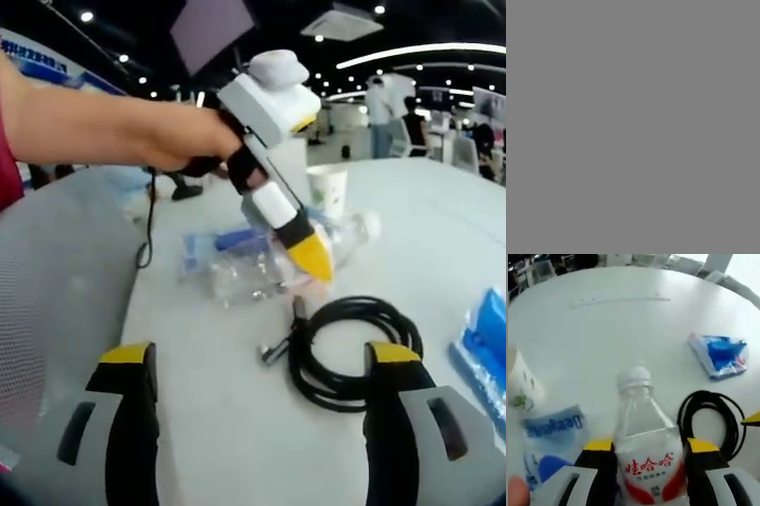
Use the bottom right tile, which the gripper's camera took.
Operator: What's the camera depth reading for the blue-and-white wipes pack at pixel x=550, y=437?
A: 12.1 cm
B: 5.9 cm
Robot: A
Operator: Tell me which of the point at x=575, y=480 and the blue packet at pixel x=718, y=354 is more distant from the lens.
A: the point at x=575, y=480
B: the blue packet at pixel x=718, y=354
Robot: B
Operator: Depth of the point at x=552, y=426 from the viewer?
A: 6.6 cm
B: 12.2 cm
Robot: B
Operator: i need the depth for the point at x=600, y=370
A: 18.7 cm
B: 33.3 cm
C: 59.5 cm
D: 10.5 cm
Robot: A
Operator: What is the distance between the camera and the point at x=759, y=414?
A: 9.8 cm
B: 6.7 cm
Robot: A
Operator: Determine whether the point at x=699, y=371 or the point at x=710, y=476 is closer to the camera.
A: the point at x=699, y=371
B: the point at x=710, y=476
Robot: B
Operator: Please report the distance between the lens and the point at x=658, y=393.
A: 17.6 cm
B: 8.0 cm
Robot: A
Operator: I'd like to know the distance between the blue-and-white wipes pack at pixel x=550, y=437 and the blue packet at pixel x=718, y=354.
A: 20.2 cm
B: 29.0 cm
Robot: B
